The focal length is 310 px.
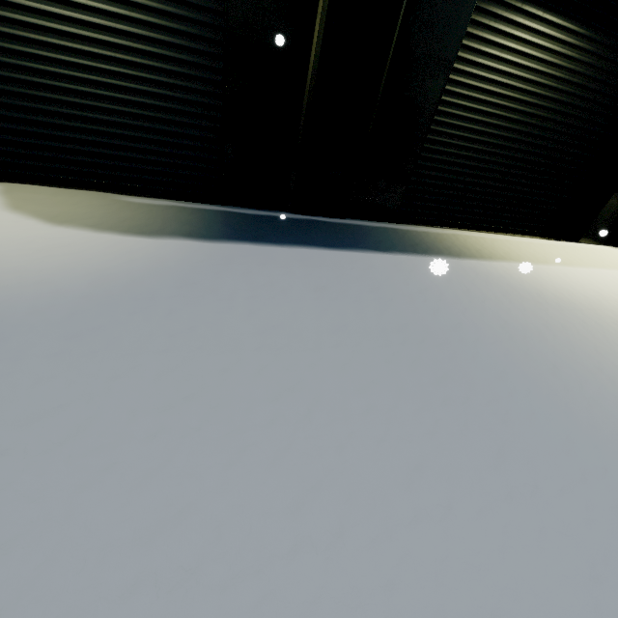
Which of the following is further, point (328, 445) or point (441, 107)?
point (441, 107)

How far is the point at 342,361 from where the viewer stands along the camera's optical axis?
2.39 metres

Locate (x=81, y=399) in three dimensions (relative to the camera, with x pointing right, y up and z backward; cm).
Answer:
(-127, -51, -173)

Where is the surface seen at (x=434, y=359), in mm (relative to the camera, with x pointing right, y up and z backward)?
(1068, -433, -2639)

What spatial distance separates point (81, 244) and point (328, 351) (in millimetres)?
2597

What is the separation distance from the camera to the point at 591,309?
4129 millimetres

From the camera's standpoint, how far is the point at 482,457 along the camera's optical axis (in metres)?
1.95

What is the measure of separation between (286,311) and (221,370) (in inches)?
34.1

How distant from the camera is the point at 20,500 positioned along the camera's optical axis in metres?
1.32

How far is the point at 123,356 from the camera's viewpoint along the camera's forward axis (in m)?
2.02

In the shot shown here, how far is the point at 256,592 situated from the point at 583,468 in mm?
2157

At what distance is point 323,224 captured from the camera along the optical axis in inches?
186

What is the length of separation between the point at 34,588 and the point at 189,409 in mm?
865

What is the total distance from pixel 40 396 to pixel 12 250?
178 cm

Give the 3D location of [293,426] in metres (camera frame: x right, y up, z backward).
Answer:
(-0.10, -0.71, -1.86)

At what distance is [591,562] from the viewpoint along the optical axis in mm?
1581

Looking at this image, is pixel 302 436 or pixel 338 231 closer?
pixel 302 436

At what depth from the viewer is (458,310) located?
3.41 metres

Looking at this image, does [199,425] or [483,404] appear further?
[483,404]

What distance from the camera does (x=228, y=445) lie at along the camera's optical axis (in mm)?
1700

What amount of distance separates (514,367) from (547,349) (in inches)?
27.7

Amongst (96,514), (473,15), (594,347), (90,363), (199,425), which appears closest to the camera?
(96,514)

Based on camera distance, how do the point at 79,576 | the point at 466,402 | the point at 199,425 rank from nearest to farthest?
the point at 79,576 < the point at 199,425 < the point at 466,402
